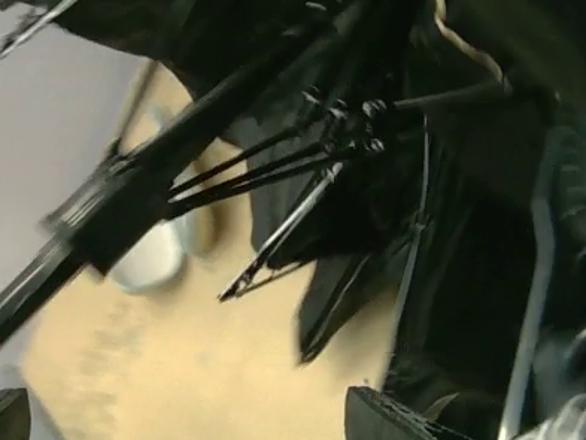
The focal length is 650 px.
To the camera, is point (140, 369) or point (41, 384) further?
point (41, 384)

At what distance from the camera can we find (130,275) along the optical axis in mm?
660

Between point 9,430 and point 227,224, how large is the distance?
49.5cm

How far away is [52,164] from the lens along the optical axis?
0.795 metres

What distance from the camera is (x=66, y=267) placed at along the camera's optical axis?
181 mm

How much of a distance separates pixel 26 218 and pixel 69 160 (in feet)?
0.307

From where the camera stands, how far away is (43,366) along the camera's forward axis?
0.780 metres

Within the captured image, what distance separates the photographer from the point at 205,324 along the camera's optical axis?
59.2 centimetres

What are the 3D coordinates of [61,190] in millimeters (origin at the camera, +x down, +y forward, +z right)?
(-39, 813, -302)

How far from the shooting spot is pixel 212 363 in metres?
0.570

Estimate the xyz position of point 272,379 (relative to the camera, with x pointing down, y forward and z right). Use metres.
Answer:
(0.126, 0.517, -0.018)

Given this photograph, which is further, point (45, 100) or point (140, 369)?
point (45, 100)

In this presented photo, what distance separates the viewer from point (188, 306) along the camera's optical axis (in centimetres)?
61.6

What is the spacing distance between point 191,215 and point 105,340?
216 mm

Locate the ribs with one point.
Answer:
(297, 170)

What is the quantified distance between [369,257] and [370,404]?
29.2cm

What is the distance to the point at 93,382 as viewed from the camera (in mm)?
694
